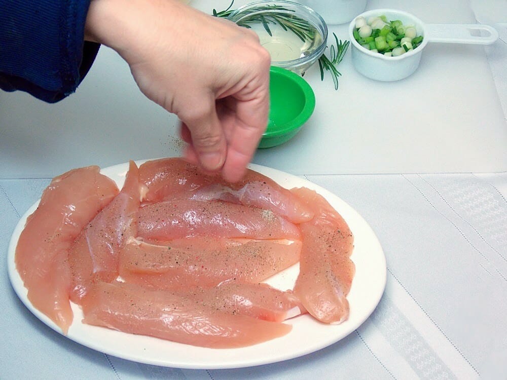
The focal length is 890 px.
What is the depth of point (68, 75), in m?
0.637
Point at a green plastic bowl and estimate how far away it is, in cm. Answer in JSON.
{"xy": [286, 107], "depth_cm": 84.3}
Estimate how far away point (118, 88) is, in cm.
87.6
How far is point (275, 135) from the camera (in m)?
0.787
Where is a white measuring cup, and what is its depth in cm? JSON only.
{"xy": [412, 57], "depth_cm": 86.8}
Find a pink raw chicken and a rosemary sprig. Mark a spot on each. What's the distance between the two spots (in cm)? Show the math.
Pink raw chicken: pixel (174, 317), depth ~ 68.0 cm
Rosemary sprig: pixel (333, 60), depth ~ 89.9 cm
Gap across the image ~ 26.8 cm
Depth gap = 89.9 - 68.0 = 21.9 cm
Distance = sqrt(gap across the image**2 + depth gap**2) = sqrt(26.8**2 + 21.9**2) = 34.6 cm
